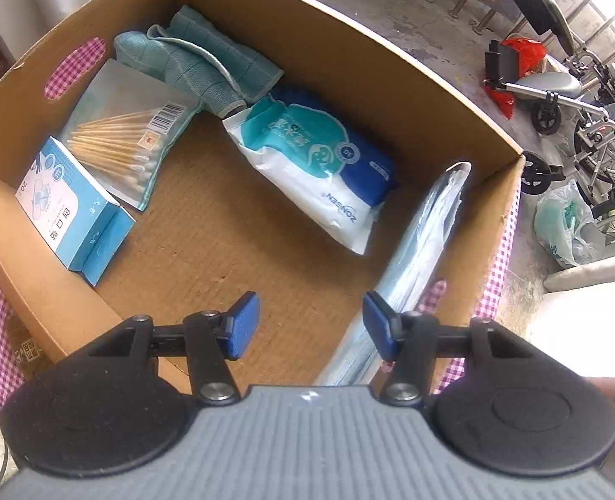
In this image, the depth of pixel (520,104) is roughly 1.032 m.
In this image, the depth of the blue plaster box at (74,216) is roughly 0.221 m.
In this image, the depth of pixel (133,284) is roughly 0.265 m.
